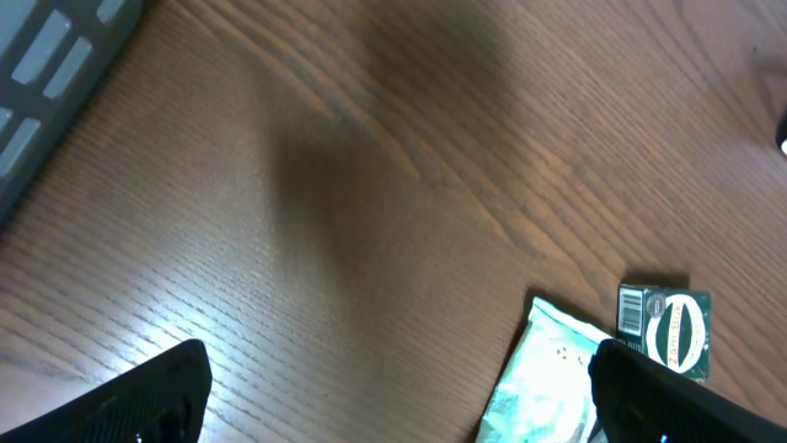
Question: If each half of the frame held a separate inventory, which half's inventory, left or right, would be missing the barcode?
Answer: Left.

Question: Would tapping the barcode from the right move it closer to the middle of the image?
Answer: Yes.

